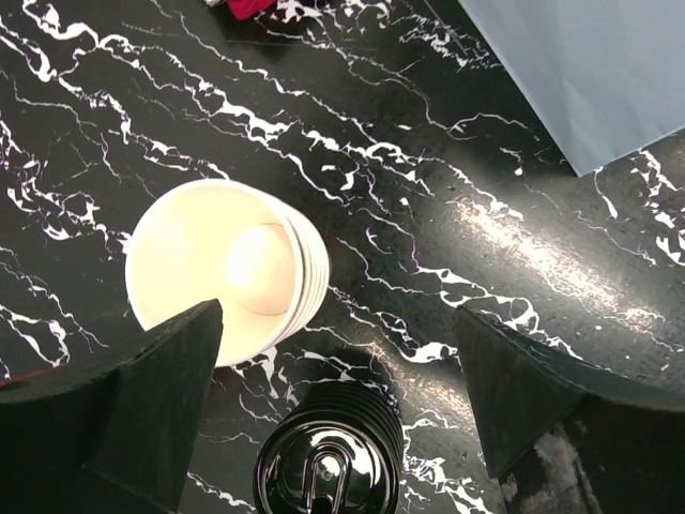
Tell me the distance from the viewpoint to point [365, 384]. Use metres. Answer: 0.339 metres
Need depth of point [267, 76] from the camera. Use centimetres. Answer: 35.1 centimetres
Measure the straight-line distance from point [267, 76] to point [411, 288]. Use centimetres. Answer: 21.5 centimetres
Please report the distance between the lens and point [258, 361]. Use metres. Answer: 0.352 metres
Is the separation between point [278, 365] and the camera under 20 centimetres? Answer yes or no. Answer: no
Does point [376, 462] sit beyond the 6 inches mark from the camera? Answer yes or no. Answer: yes
